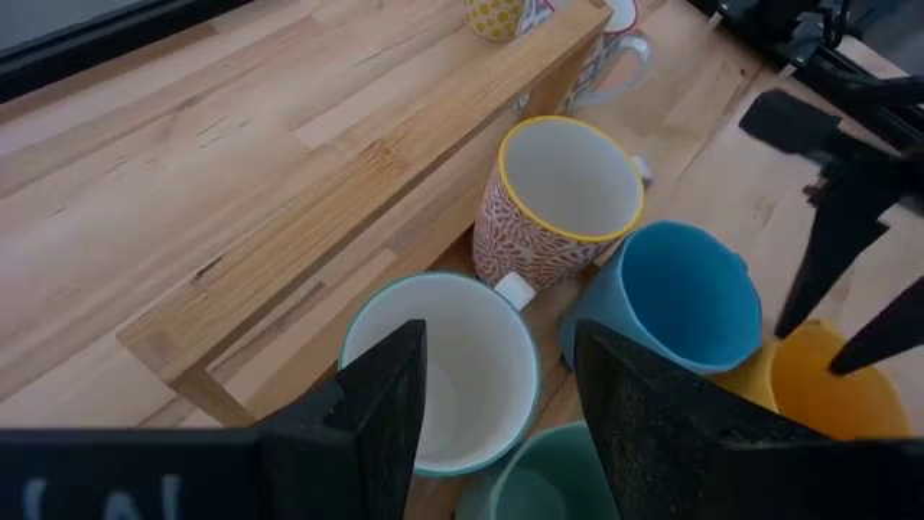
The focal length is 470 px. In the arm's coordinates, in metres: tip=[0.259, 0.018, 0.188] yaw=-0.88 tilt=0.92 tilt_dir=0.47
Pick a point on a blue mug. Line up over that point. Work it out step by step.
Blue mug: at (679, 296)
Going straight down, the gripper lands at: (389, 465)
Error right in the image ≈ 0.166 m
Error up in the image ≈ 0.096 m
Image right, in the arm's axes = (cos(yaw), sin(yaw)) = (cos(-0.88), sin(-0.88)) = (0.637, -0.771)
Image up, in the arm's axes = (-sin(yaw), cos(yaw)) = (0.771, 0.637)
Move = error right * image right + error up * image up = 0.166 * (0.637, -0.771) + 0.096 * (0.771, 0.637) = (0.180, -0.067) m
Goal = tip + move = (0.259, 0.018) + (0.180, -0.067) = (0.439, -0.049) m
Length of the move = sqrt(0.180^2 + (-0.067)^2) = 0.192 m
Lined up before moving (within 0.02 m)? 0.192 >= 0.02, so no
